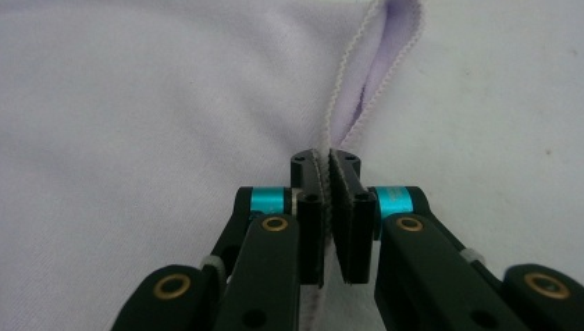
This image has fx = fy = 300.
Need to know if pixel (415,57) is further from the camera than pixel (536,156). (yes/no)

Yes

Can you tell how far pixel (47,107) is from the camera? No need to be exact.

16 centimetres

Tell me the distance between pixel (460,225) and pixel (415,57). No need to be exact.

8 centimetres

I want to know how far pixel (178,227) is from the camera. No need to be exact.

12 centimetres

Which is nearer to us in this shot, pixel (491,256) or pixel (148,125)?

Pixel (491,256)

